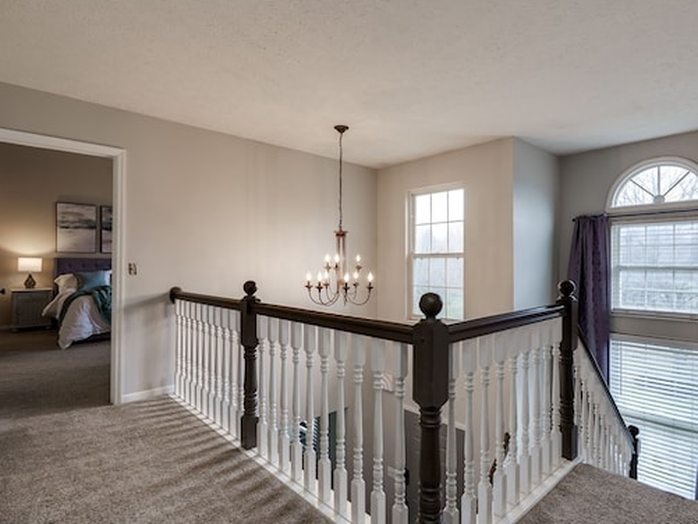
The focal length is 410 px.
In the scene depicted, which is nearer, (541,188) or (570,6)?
(570,6)

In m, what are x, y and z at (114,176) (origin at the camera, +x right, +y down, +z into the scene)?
(-1.90, -0.70, 3.50)

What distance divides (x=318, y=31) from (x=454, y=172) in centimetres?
265

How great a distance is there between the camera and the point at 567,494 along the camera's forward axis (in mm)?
1946

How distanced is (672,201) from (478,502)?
3.66 metres

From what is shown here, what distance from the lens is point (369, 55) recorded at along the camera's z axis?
2.47m

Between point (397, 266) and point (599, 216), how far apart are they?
233cm

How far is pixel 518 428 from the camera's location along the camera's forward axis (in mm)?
2127

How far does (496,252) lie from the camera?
4.11 meters

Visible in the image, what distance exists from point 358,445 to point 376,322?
0.57m

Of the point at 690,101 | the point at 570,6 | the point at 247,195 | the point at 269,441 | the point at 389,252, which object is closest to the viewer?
the point at 570,6

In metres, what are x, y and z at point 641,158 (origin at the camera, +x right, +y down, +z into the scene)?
(2.96, -1.05, 3.95)

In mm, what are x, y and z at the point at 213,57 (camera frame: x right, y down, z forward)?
(-816, -1248, 2584)

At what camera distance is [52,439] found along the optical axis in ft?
8.94

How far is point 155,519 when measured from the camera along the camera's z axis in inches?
73.0

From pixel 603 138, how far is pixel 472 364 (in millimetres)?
3420

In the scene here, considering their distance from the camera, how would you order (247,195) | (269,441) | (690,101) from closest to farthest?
(269,441) < (690,101) < (247,195)

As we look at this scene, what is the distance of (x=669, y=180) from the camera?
150 inches

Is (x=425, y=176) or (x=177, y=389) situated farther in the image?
(x=425, y=176)

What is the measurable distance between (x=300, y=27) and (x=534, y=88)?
1.71 m

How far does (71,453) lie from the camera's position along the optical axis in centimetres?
252

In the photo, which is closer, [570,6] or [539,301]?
[570,6]

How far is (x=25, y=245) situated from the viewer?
6951 millimetres
